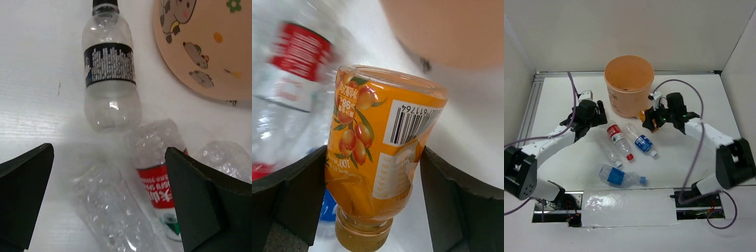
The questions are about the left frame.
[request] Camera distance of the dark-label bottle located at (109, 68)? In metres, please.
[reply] 0.205 m.
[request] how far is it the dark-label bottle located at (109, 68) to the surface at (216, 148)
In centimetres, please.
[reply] 19.1 cm.
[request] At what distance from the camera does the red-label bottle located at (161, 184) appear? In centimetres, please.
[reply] 21.5 cm.
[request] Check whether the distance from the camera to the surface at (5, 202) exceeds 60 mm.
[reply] Yes.
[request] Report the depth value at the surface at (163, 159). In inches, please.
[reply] 8.3 in.
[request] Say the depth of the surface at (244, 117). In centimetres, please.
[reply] 30.9 cm.
